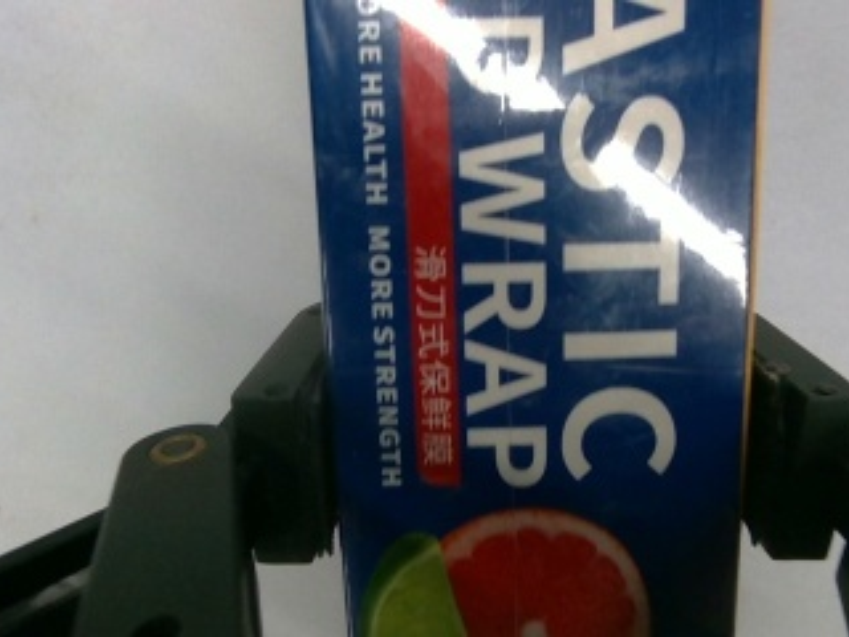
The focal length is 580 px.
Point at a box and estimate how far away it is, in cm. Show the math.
Position in the image: (539, 319)
Edges: (327, 318), (749, 318)
Size in the image = 749 − 327 = 422 px
True size ≈ 4.4 cm
Distance from the camera = focal length × true size / size in the image = 580 × 4.4 / 422 = 6.0 cm
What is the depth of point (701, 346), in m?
0.061
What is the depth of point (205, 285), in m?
0.118
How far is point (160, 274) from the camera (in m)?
0.117
